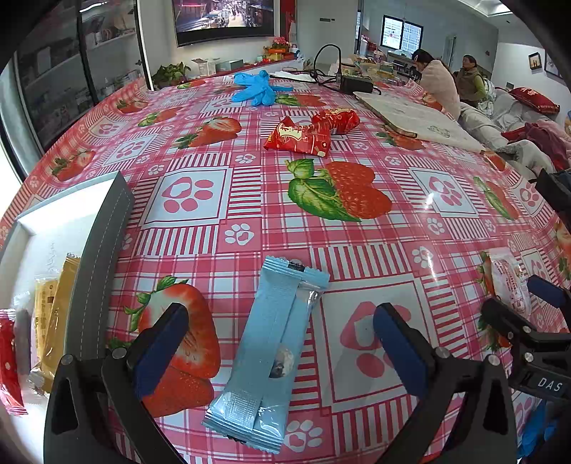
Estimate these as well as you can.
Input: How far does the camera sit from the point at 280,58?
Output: about 91.3 inches
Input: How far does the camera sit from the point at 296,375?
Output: about 3.6 inches
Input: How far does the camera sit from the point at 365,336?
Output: about 4.0 inches
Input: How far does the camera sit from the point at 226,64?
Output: about 67.0 inches
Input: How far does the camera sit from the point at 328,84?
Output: about 15.5 inches
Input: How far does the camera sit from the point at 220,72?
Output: about 66.6 inches
